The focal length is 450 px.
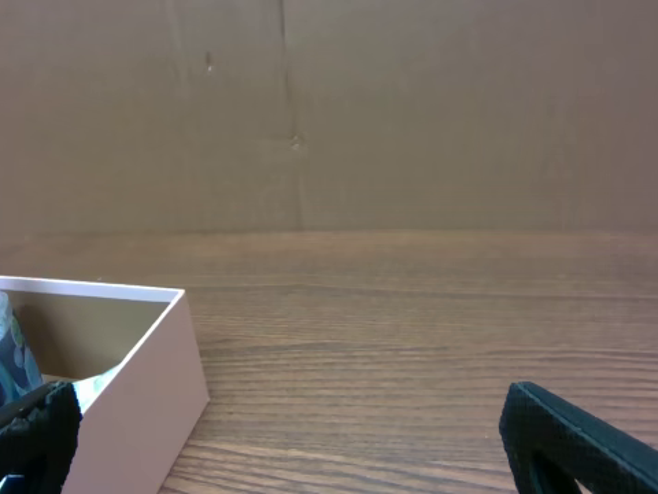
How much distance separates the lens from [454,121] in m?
0.551

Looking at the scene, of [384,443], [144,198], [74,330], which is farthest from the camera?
[144,198]

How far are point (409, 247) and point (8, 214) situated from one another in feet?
2.043

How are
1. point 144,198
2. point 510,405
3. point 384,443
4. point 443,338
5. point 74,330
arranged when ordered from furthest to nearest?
point 144,198 > point 443,338 > point 74,330 > point 384,443 > point 510,405

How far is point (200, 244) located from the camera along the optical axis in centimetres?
61.4

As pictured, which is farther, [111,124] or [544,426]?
[111,124]

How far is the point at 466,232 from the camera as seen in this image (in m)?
0.605

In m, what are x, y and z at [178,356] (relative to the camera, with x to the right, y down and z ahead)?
(-0.103, 0.075, 0.295)

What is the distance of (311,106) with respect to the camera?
0.555 meters

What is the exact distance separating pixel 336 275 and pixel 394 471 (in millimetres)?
259

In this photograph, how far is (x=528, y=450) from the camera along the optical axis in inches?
3.50

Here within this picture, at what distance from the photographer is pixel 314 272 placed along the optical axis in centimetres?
53.1

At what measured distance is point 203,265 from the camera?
0.558 m

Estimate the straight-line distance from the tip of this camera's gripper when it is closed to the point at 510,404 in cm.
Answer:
4.7

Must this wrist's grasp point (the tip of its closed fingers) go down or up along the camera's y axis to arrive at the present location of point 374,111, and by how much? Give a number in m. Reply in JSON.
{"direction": "up", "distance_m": 0.200}

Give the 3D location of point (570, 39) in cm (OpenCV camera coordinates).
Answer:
(25.9, -22.4, 50.4)

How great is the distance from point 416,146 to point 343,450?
1.265 feet

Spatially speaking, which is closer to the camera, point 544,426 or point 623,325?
point 544,426

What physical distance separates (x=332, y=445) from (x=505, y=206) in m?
0.409

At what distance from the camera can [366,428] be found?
0.322 meters

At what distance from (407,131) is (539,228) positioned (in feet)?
0.709

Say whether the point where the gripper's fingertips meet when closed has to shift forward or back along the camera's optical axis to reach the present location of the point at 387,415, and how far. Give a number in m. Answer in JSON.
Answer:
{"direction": "forward", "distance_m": 0.239}

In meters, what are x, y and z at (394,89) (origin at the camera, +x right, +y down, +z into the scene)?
(0.076, -0.188, 0.540)

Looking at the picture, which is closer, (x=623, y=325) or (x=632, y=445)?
(x=632, y=445)

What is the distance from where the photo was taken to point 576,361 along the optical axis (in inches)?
14.94

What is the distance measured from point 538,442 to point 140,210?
648 millimetres

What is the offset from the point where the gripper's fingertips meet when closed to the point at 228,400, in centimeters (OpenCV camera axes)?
(-7.1, 8.8, 25.4)
